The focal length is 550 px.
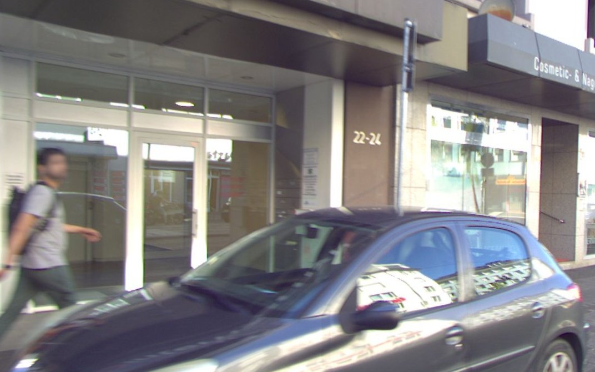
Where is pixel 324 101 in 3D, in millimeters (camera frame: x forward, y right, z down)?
(7734, 401, -1137)

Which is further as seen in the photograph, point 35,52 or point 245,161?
point 245,161

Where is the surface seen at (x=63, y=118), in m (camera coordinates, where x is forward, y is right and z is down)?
(7.03, -2.84, -0.79)

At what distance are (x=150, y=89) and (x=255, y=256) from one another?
5.81m

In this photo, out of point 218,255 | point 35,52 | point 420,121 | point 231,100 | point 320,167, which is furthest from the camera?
point 231,100

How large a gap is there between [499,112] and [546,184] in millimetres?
2489

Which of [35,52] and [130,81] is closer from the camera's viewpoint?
[35,52]

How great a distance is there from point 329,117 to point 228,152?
4.33 metres

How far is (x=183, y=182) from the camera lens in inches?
509

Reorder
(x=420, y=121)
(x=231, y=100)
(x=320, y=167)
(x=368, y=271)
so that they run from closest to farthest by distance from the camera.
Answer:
(x=368, y=271) → (x=320, y=167) → (x=420, y=121) → (x=231, y=100)

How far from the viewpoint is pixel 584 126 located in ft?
37.1

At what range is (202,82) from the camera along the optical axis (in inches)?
318

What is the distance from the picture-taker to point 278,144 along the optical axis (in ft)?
28.3

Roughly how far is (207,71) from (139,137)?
1.25 m

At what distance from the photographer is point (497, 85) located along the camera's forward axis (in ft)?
29.3

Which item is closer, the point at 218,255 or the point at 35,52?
the point at 218,255

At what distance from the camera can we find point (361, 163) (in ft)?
25.6

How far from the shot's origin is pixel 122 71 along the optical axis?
24.4ft

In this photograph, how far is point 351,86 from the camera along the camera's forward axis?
7673mm

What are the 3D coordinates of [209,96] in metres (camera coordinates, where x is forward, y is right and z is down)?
(8.95, -1.38, -1.35)

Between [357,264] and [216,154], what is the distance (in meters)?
7.94

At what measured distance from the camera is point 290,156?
8424 millimetres

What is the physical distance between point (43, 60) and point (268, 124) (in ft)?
10.5
